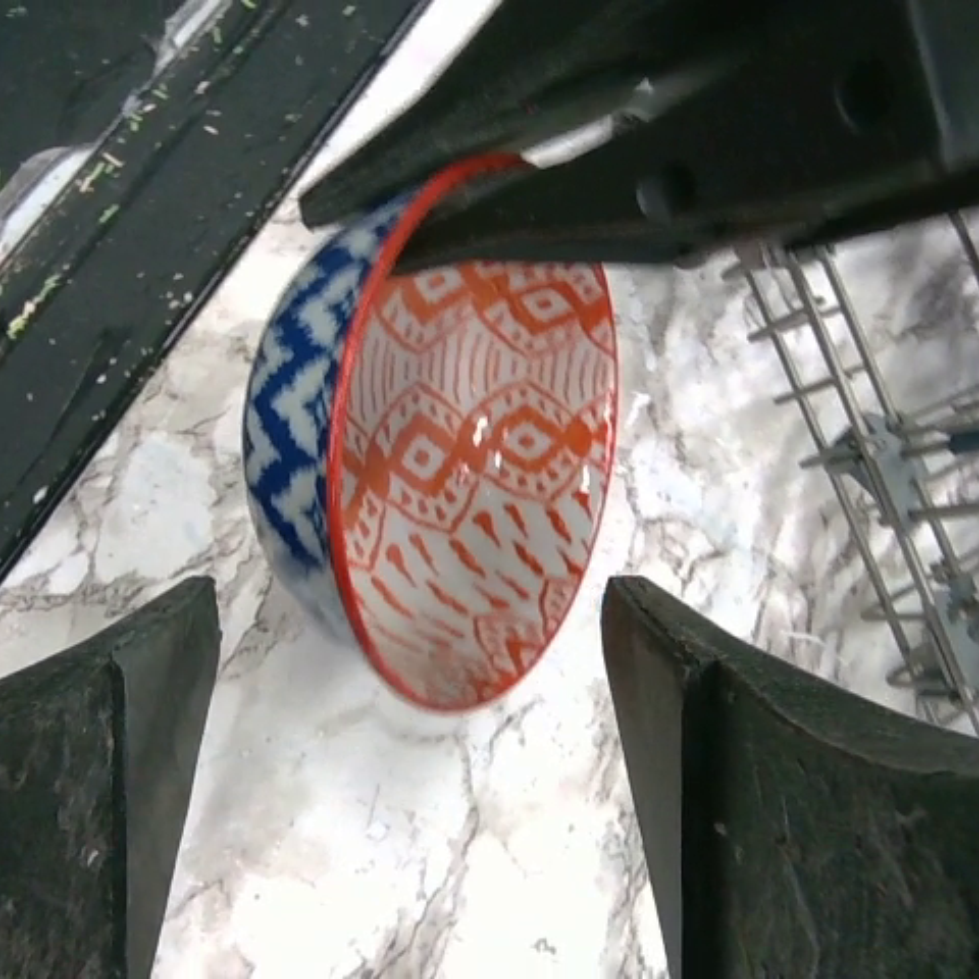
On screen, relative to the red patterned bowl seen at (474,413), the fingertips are lower.
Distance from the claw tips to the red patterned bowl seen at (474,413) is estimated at 8.3 cm.
